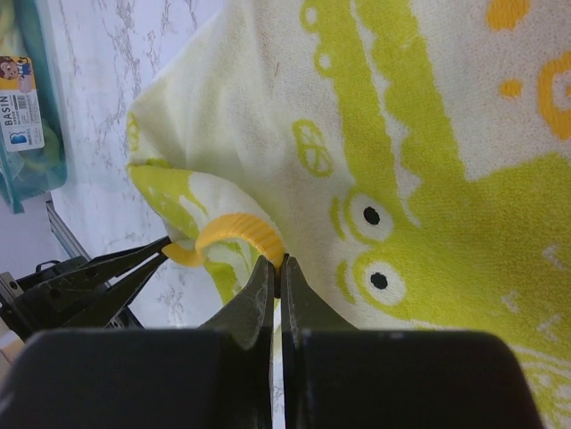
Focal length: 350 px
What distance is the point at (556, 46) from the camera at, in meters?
Relative to the camera, the point at (556, 46) sits at a depth of 0.108 m.

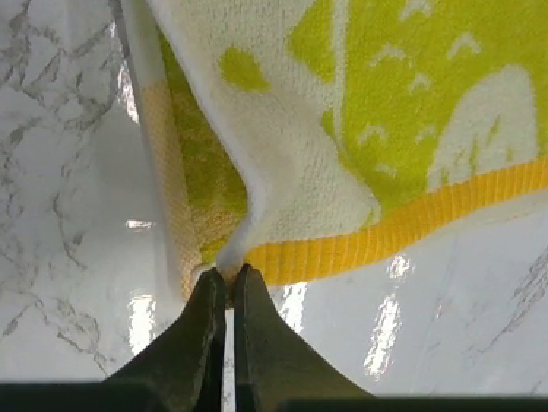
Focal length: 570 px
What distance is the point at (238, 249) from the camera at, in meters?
Relative to the camera, the point at (238, 249) sits at a depth of 0.147 m.

